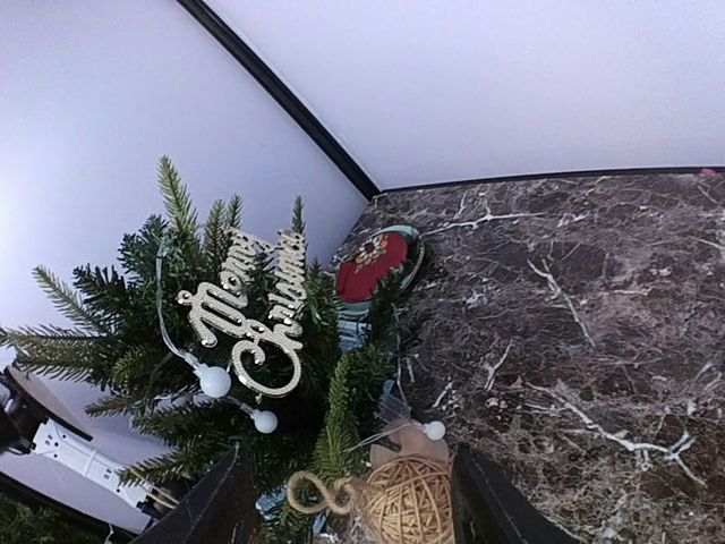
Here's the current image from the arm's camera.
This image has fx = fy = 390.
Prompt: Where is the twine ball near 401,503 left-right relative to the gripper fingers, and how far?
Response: right by 2 cm

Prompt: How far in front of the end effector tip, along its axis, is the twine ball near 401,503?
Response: ~4 cm

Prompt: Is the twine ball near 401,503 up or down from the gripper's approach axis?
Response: down

